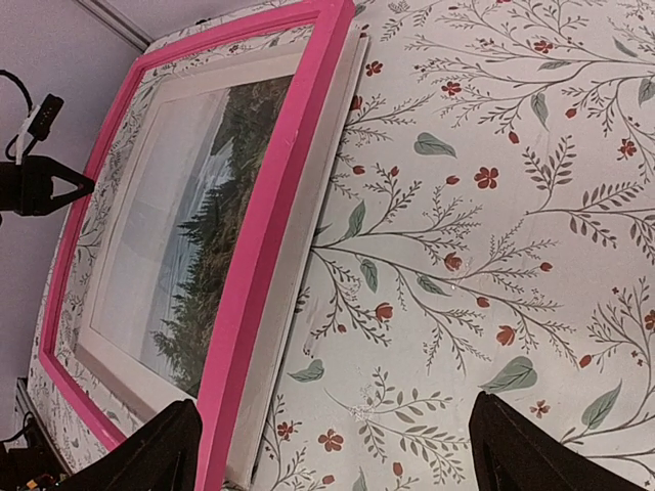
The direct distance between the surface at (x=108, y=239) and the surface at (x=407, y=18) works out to 42.4cm.
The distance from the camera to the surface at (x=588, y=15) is 19.8cm.
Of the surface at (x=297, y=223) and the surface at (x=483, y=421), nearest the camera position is the surface at (x=483, y=421).
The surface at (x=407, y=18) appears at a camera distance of 27.6cm.
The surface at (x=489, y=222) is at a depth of 20.1cm.
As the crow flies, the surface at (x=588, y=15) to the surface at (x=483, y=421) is 32.7cm.
